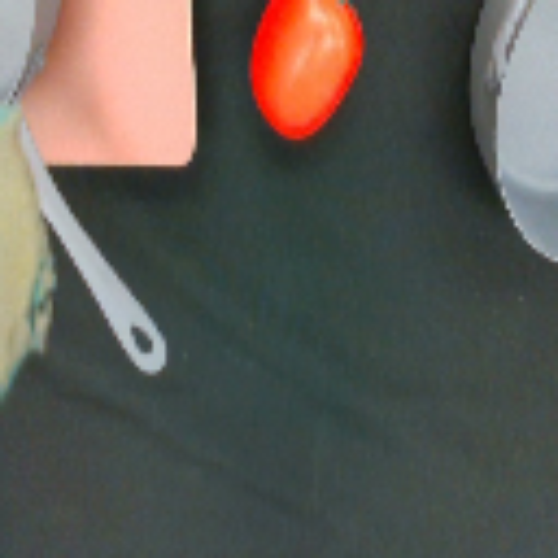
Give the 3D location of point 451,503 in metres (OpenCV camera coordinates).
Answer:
(0.126, 0.120, 0.391)

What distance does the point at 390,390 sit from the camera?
359 millimetres

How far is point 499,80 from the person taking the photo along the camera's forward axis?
233 mm

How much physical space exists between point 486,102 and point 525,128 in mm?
59

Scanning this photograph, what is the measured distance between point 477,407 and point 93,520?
27.8 centimetres

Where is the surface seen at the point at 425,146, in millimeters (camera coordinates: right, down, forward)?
(84, -60, 307)

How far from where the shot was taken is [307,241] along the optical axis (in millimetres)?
323

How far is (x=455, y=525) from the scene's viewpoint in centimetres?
39.7

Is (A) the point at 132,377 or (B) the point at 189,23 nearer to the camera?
(B) the point at 189,23

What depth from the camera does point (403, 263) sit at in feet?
1.082

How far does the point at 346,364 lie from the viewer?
351 millimetres

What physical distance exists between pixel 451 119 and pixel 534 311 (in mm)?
113

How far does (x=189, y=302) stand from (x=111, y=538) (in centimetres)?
15.8

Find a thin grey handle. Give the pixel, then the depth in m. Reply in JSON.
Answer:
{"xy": [98, 272], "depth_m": 0.231}

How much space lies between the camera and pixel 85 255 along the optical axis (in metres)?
0.228

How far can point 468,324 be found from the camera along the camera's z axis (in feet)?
1.130

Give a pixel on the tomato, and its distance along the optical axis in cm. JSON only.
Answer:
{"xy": [302, 63], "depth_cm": 25.1}

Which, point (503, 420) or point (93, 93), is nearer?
point (93, 93)
